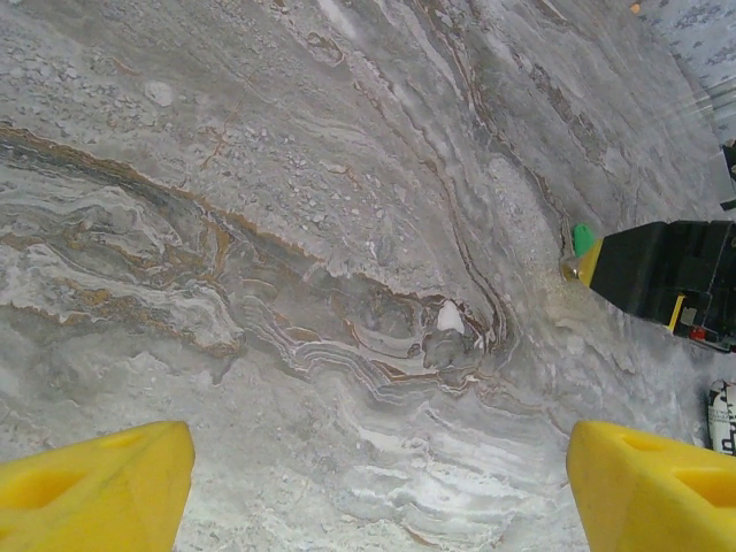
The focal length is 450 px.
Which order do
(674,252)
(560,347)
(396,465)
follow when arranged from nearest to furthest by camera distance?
(396,465)
(674,252)
(560,347)

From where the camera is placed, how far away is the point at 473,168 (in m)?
0.294

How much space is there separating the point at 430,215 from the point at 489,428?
0.421 ft

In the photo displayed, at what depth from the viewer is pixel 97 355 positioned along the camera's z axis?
0.151 m

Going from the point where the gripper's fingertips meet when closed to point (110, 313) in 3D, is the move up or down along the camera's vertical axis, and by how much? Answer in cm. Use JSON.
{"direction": "up", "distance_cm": 2.2}

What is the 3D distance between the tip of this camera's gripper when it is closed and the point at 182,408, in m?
0.102

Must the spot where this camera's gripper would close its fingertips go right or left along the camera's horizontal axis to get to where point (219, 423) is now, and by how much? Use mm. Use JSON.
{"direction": "left", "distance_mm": 60}

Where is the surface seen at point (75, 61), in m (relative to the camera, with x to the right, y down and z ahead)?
(-0.109, -0.078, 0.162)

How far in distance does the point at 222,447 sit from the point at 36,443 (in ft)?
0.193

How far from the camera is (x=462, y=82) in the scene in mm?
304

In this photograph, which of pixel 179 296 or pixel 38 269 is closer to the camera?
pixel 38 269

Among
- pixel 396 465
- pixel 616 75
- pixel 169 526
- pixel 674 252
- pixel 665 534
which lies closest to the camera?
pixel 665 534

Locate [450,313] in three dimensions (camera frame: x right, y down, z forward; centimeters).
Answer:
(4.4, 2.1, 25.8)

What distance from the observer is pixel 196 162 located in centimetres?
18.3

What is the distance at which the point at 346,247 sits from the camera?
22.2cm

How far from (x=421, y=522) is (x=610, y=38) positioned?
513 mm

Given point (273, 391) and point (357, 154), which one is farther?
point (357, 154)

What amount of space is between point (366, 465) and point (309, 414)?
3.9 cm

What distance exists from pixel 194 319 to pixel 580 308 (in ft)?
0.937

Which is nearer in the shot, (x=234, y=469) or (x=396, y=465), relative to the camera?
(x=234, y=469)

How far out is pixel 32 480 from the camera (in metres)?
0.070

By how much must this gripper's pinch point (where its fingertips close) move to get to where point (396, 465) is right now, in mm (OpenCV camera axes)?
(10, 56, 125)

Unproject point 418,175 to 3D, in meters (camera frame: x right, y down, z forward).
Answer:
(0.026, -0.059, 0.261)

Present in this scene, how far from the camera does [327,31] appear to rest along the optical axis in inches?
9.37

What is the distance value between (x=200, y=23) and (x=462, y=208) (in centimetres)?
17.1

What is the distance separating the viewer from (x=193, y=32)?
192 millimetres

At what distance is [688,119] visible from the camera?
23.68 inches
